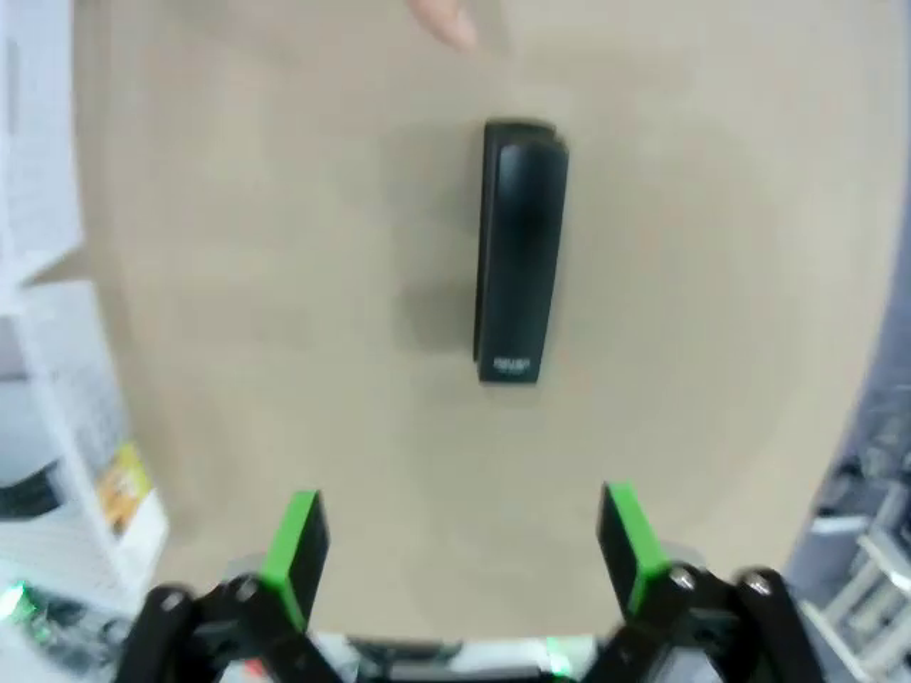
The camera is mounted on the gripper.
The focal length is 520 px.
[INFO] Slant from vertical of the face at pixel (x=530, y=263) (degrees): 77
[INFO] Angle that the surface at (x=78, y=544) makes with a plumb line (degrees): 4
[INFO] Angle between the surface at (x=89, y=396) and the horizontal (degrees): 78
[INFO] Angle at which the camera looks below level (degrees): 67
